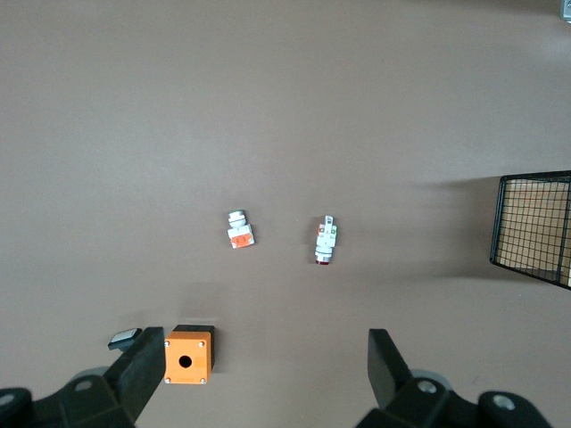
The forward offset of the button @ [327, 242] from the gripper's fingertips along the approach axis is 41.7 cm.
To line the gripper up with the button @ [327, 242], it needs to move 7.6 cm to the right.
